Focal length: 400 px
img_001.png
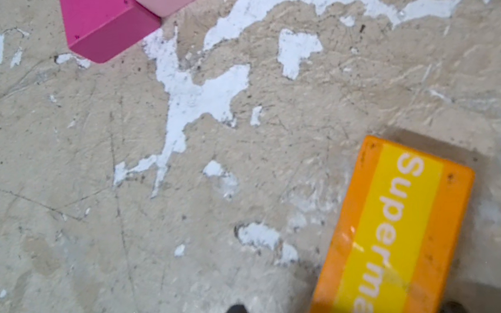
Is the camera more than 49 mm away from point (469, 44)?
Yes
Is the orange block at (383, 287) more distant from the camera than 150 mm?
No
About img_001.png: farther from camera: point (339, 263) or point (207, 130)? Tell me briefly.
point (207, 130)
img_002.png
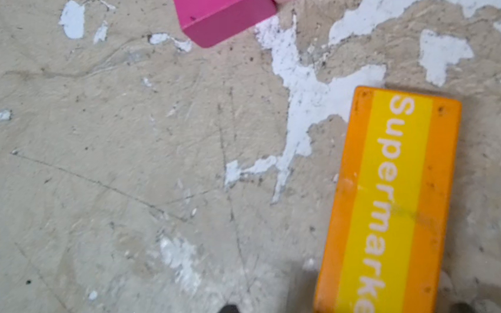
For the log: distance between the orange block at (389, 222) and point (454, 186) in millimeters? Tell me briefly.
Close to 24 mm.
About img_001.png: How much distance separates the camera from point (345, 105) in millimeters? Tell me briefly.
Somewhere near 117 mm.
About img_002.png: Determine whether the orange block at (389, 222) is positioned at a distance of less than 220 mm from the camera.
Yes
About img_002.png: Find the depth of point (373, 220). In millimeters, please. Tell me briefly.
95 mm from the camera.
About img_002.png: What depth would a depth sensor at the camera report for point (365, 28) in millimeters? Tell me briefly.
Maybe 119 mm.
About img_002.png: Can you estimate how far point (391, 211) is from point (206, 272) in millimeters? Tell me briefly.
61 mm or so.
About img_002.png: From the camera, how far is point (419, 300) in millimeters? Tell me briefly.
Looks like 89 mm.
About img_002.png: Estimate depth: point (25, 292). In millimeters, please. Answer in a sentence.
It's roughly 157 mm from the lens.
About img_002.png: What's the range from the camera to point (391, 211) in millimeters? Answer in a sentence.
It's roughly 93 mm from the lens.
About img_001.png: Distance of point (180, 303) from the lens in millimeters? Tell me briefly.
About 133 mm from the camera.
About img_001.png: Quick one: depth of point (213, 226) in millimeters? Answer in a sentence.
Its depth is about 132 mm.
